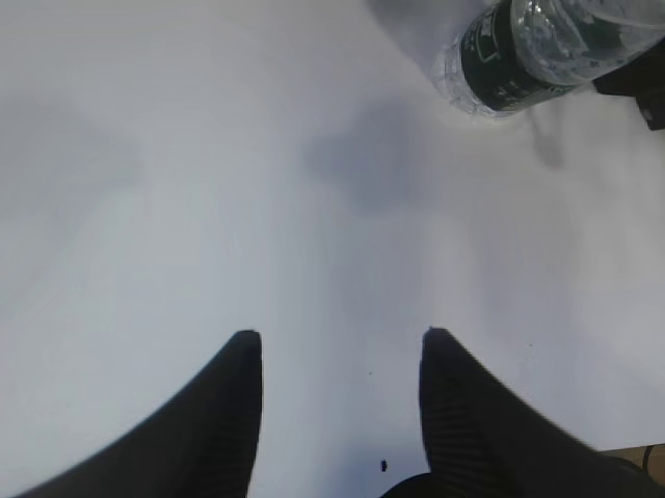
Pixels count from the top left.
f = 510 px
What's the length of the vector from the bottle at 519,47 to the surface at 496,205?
Best guess: 10.8 cm.
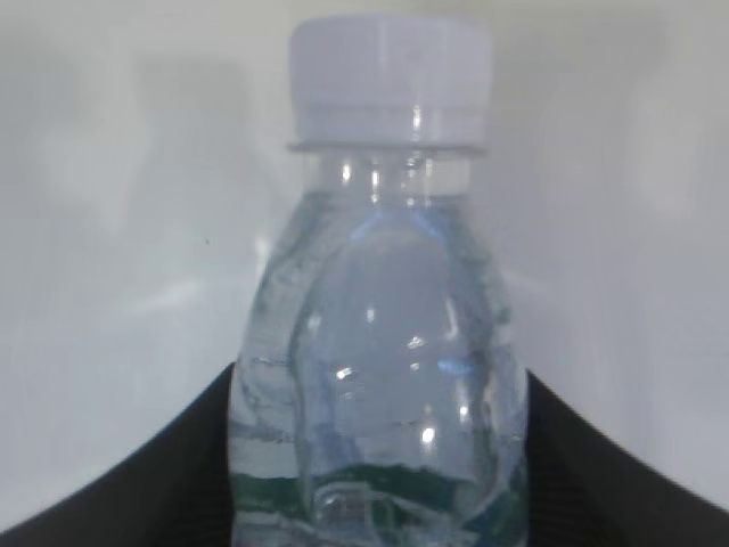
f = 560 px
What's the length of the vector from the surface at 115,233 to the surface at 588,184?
Best guess: 17.3 cm.
